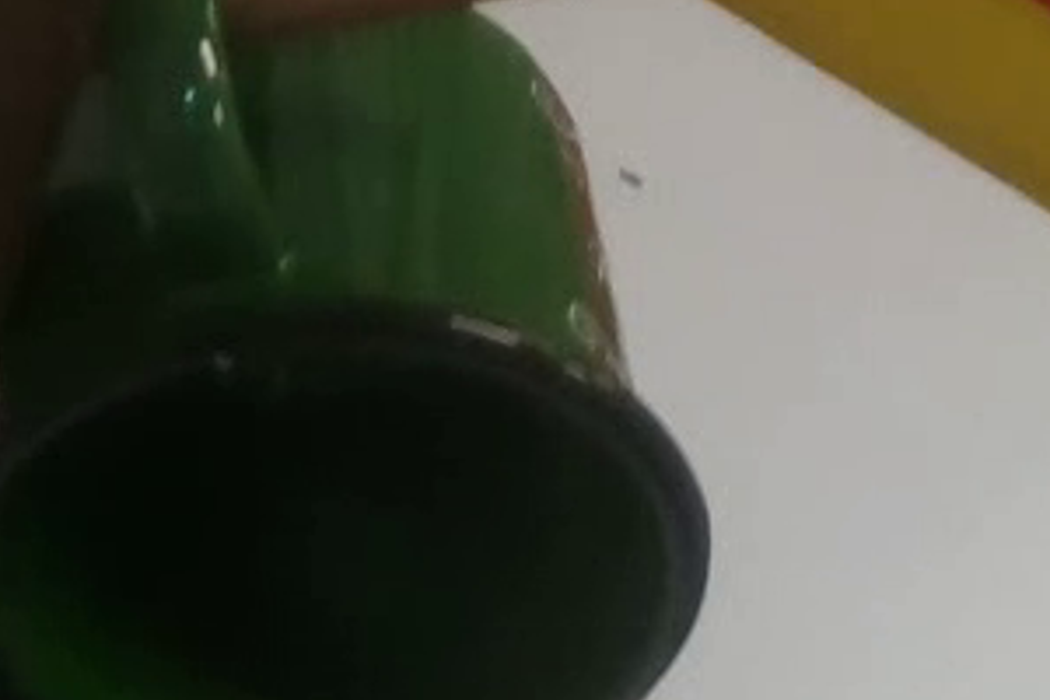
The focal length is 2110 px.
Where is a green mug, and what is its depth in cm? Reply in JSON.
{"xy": [323, 498], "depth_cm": 29.9}
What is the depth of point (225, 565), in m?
0.29
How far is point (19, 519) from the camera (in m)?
0.26
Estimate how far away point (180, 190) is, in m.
0.22
